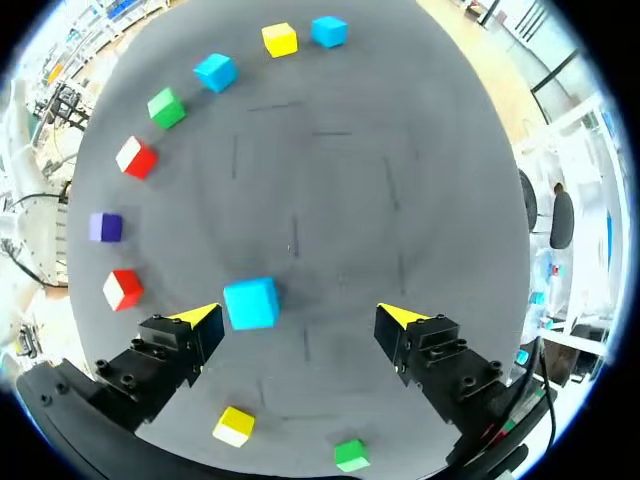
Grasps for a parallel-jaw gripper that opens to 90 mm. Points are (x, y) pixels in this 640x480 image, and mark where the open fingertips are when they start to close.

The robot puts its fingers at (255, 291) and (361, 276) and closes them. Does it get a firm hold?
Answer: No

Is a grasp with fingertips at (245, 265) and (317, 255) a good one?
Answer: No

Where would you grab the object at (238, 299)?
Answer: [[229, 261], [285, 335]]

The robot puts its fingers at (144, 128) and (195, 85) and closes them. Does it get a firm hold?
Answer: Yes

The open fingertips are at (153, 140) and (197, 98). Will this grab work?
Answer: Yes

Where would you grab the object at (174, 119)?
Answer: [[152, 127], [190, 96]]

